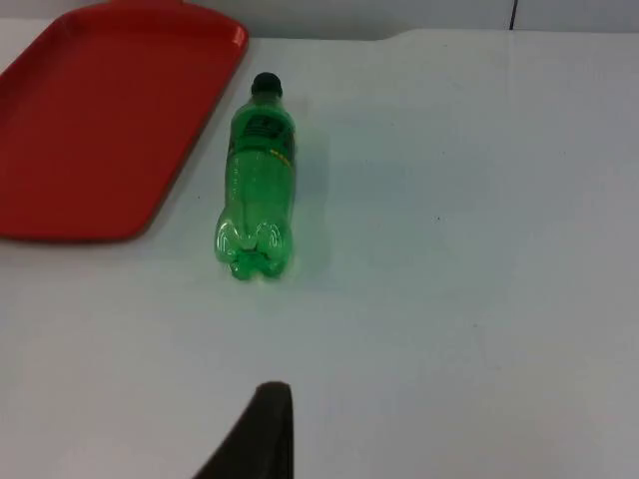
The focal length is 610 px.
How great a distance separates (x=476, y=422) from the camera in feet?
1.334

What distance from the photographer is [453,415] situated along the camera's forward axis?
0.411 m

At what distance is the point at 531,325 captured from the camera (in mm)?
453

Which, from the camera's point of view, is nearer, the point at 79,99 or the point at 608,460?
the point at 608,460

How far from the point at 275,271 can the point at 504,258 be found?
186 mm

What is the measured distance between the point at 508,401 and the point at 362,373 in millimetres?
100

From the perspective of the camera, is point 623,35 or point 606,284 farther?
point 623,35

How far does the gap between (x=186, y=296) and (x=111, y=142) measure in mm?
224

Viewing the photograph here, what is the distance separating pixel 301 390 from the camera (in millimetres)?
429

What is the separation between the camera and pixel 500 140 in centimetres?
59.0

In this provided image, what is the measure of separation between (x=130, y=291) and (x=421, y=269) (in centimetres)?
23.8

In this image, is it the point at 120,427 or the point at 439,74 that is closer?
the point at 120,427

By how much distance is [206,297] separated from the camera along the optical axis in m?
0.489

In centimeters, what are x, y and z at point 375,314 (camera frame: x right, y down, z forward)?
(4.4, 4.5, 46.7)

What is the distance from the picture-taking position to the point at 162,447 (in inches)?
16.12

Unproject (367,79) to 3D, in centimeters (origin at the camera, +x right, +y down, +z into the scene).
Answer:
(5.4, -19.5, 67.0)

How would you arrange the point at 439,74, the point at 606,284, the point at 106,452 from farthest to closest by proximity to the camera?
the point at 439,74 > the point at 606,284 > the point at 106,452

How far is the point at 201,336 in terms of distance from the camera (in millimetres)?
465

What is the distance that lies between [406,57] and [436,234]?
0.271 metres

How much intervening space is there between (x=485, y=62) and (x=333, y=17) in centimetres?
18.9

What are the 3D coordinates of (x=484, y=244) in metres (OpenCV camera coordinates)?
(0.138, -0.010, 0.506)

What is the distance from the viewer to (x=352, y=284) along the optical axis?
488 millimetres

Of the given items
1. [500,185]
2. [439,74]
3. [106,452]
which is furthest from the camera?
[439,74]
